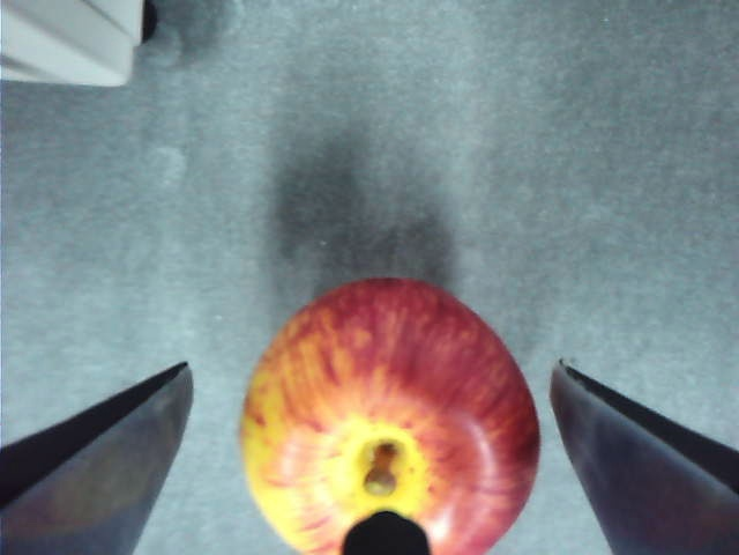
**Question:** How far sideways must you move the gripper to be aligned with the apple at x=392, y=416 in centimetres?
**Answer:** Estimate: 0.3 cm right.

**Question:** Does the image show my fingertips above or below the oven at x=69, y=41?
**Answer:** The fingertips appear below the oven at x=69, y=41 in the image.

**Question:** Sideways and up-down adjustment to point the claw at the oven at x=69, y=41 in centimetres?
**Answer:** 7.1 cm left and 8.0 cm up, roughly.

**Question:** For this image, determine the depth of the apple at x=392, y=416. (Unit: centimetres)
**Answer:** Roughly 11.2 cm from the viewpoint.

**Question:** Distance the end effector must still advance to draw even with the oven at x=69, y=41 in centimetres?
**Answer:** Something like 1.7 cm.

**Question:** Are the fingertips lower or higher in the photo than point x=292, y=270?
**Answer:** In the photo, the fingertips appear lower than point x=292, y=270.

